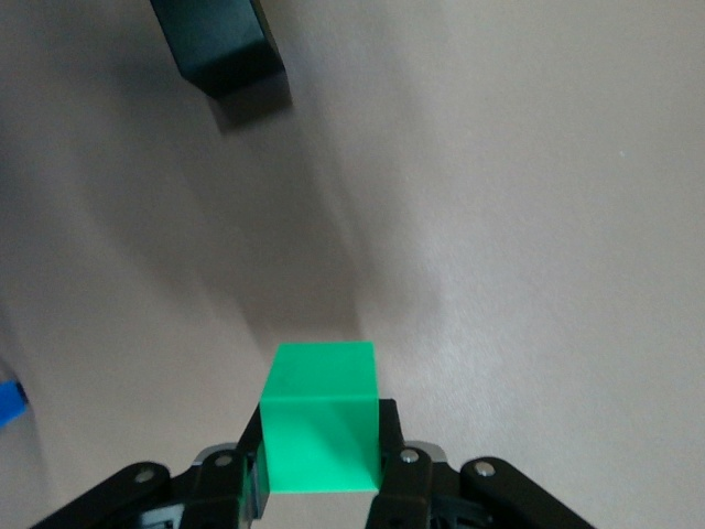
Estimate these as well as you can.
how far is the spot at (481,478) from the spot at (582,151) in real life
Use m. 0.15
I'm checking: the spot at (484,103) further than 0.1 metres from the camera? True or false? true
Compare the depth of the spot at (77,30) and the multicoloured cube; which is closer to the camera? no multicoloured cube visible
